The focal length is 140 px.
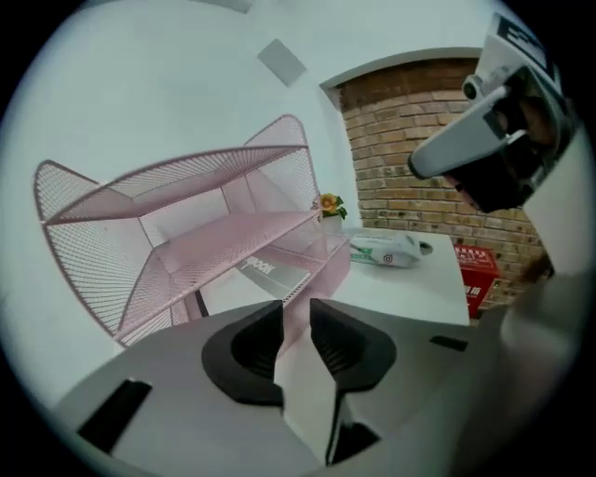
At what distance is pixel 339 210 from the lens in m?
0.410

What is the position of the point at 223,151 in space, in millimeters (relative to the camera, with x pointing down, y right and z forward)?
(-59, -52, 84)

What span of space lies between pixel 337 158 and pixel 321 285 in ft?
2.040

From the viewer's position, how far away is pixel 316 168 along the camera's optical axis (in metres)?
0.657

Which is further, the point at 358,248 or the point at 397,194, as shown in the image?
the point at 397,194

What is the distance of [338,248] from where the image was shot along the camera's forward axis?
0.229m

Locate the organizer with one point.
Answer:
[186, 252]

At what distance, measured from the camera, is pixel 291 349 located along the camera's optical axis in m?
0.155

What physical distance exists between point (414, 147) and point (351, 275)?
0.693 meters

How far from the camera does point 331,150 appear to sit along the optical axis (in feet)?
1.906

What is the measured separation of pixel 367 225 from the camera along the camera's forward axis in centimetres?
81.7

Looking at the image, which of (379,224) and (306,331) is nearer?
(306,331)

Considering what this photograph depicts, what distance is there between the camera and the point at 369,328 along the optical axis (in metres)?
0.057

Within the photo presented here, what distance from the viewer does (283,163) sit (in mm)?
172

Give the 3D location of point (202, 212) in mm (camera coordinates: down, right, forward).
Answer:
(-61, -255, 337)

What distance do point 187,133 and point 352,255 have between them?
1.849ft

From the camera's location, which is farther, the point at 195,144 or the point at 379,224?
the point at 379,224

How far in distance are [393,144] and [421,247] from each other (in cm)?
57.0
